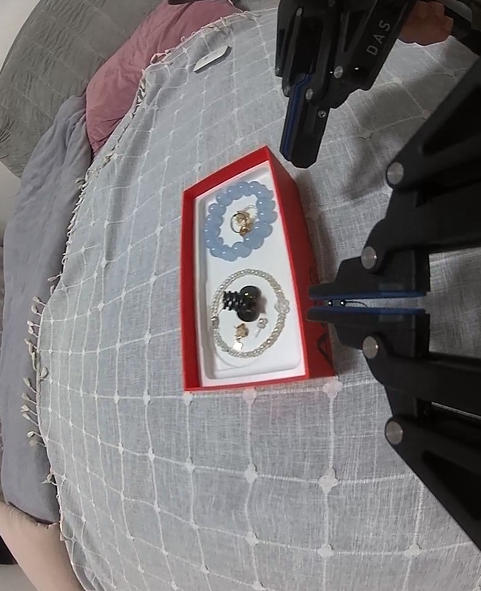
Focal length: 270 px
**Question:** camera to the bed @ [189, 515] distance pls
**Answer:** The depth is 21.6 cm.

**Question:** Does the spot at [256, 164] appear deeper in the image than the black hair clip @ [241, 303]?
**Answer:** Yes.

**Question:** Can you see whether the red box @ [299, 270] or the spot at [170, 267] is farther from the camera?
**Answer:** The spot at [170, 267] is more distant.

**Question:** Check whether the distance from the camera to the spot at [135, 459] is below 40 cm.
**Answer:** Yes.

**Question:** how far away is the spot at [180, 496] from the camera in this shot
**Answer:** Somewhere near 23.0 cm.

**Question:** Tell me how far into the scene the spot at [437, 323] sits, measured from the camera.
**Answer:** About 14.6 cm.

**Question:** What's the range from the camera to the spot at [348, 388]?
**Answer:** 17.3 cm.

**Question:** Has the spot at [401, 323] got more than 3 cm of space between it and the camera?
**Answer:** Yes.

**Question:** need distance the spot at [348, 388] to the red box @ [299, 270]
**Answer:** About 9.0 cm.

